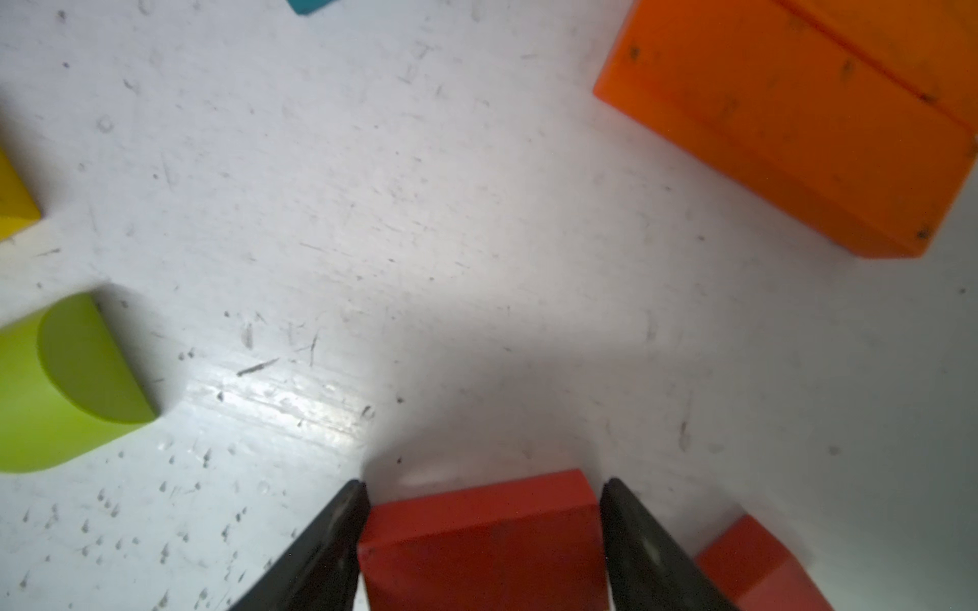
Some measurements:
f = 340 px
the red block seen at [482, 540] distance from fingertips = 1.4cm
